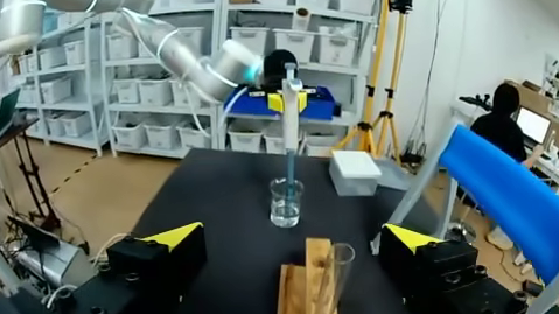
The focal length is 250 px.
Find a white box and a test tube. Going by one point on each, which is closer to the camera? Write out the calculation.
White box: pixel (298, 42), depth ~ 162.0 cm
Test tube: pixel (337, 264), depth ~ 17.1 cm
Comparison: 17.1 < 162.0
Answer: test tube
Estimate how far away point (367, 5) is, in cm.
158.0
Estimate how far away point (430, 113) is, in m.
2.46
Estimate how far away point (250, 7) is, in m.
1.58
